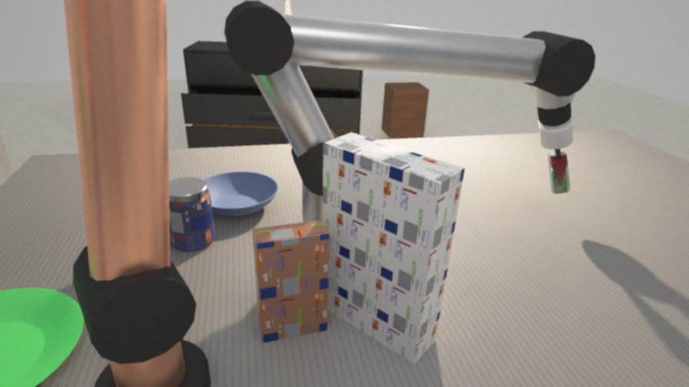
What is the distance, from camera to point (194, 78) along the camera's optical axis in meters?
2.093

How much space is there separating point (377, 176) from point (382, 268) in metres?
0.128

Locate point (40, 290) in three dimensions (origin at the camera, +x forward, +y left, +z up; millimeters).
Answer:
(688, 465, -149)

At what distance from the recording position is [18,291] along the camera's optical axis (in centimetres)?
68.6

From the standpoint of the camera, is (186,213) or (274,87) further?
(186,213)

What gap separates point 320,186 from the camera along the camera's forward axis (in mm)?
733

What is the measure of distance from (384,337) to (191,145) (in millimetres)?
1715

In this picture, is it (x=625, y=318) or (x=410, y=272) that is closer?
(x=410, y=272)

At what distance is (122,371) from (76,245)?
0.446 m

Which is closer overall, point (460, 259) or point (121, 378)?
point (121, 378)

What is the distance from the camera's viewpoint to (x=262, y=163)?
1.206 metres

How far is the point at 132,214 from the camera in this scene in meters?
0.412

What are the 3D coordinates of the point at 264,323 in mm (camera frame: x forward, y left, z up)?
(625, 110, -181)

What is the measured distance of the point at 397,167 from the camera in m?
0.523

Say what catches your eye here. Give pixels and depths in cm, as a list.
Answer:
- box (291,279): 60.4 cm
- bowl (241,192): 103.6 cm
- jar (190,214): 79.3 cm

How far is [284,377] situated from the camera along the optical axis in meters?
0.590

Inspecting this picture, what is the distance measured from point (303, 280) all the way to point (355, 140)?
20.3 cm

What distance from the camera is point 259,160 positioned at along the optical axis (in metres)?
1.223
